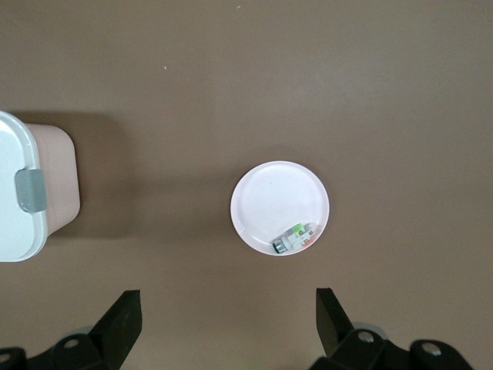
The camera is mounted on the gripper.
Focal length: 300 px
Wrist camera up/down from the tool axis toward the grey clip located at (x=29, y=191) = up
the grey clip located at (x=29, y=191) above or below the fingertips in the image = above
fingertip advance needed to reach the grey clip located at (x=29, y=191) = 11.4 inches
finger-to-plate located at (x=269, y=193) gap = 16.5 inches
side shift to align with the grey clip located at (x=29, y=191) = left: 12.5 inches
